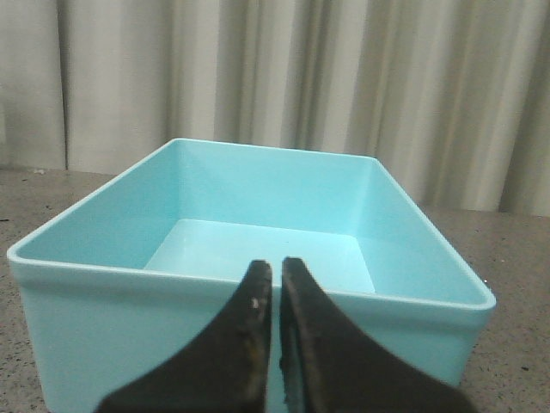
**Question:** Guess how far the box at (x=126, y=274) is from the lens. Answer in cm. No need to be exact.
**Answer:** Measured from the camera, the box is 20 cm away.

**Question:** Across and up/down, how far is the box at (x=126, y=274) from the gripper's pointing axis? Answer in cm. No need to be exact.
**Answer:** Aligning the claw with the box at (x=126, y=274) in the tool frame takes 7 cm left and 4 cm down.

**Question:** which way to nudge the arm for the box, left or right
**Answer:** To line up with the box, the gripper must shift left.

